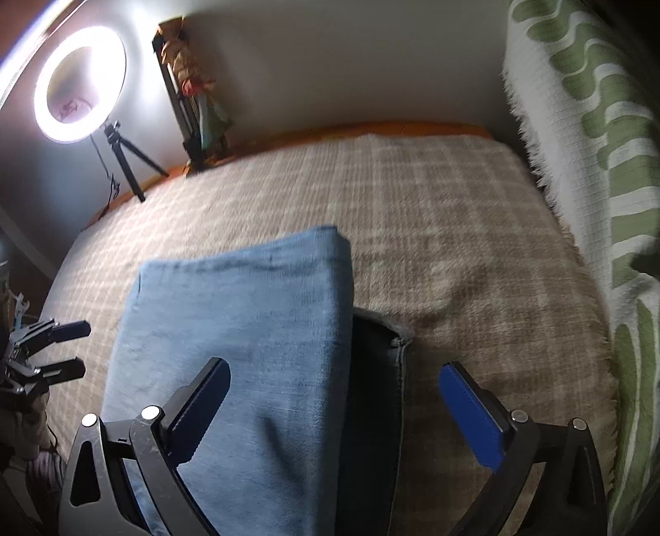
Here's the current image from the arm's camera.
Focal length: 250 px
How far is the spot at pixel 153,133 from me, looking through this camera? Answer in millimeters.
It's 390 millimeters away.
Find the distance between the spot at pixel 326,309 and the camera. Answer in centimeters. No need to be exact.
About 14 centimeters from the camera.
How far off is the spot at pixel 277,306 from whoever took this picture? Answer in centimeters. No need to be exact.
15 centimeters or so.
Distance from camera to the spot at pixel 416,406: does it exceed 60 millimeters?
yes
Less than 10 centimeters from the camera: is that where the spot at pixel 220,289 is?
no
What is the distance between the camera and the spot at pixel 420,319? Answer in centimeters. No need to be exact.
I'd say 18 centimeters.
